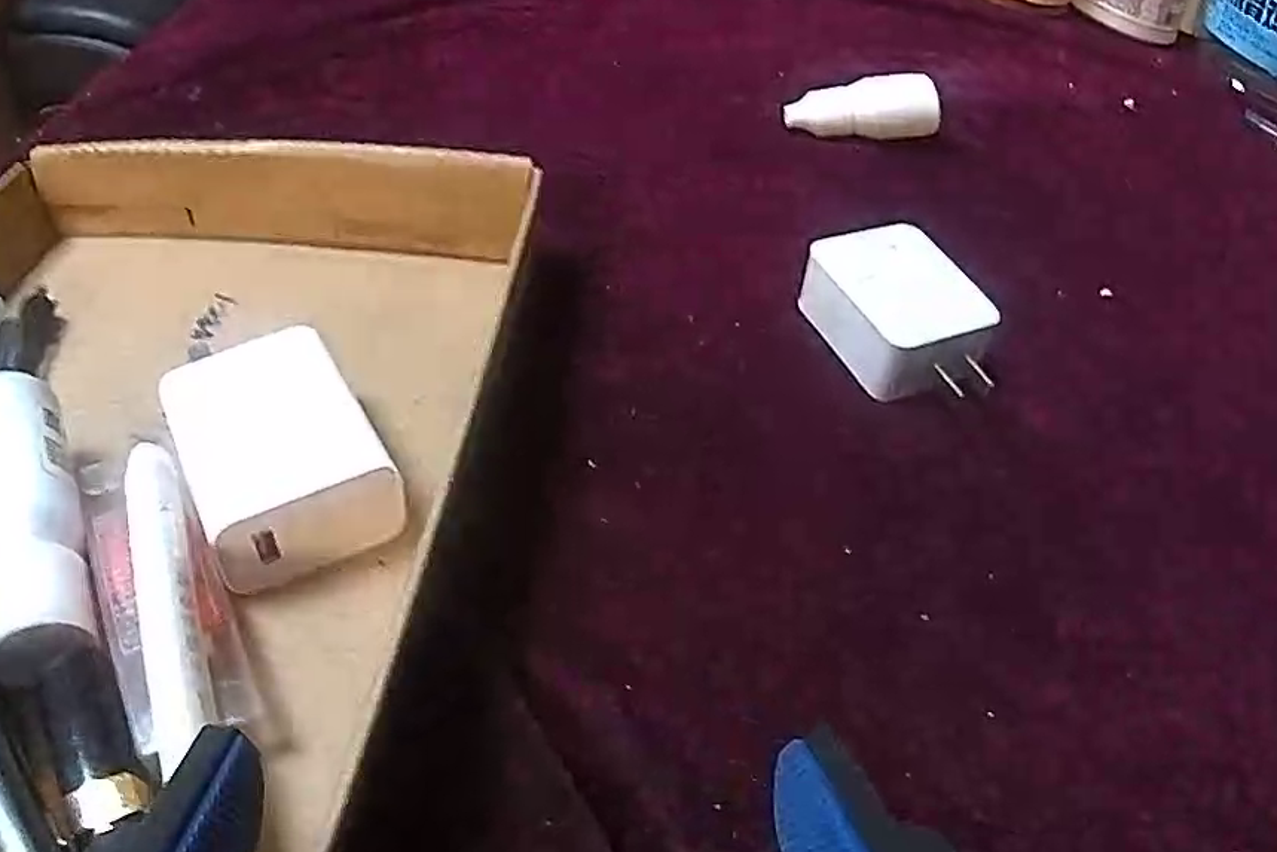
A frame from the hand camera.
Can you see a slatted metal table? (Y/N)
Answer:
N
Locate a white plug charger with one point.
Answer:
(x=897, y=310)
Locate a white power bank and estimate the distance from the camera (mm).
Answer:
(x=280, y=479), 201 millimeters
Give a pixel on the cardboard tray, and its distance along the optical axis in mm.
Answer:
(x=293, y=186), 289 millimeters
Where in the image can you see the table?
Answer:
(x=1053, y=736)
